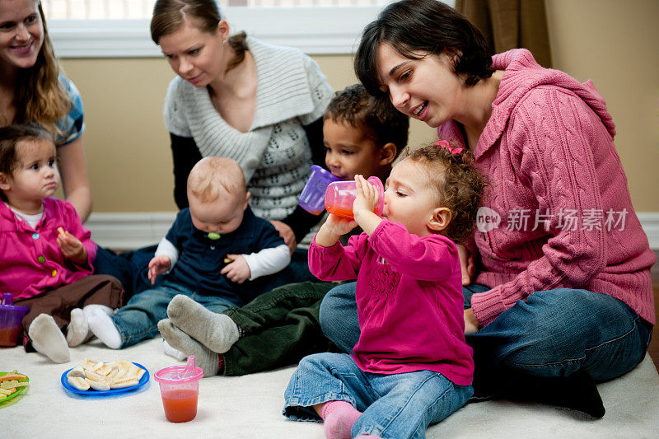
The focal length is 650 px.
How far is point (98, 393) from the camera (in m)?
1.382
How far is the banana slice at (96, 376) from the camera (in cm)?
139.6
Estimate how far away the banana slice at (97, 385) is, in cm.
137.3
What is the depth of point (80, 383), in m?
1.380
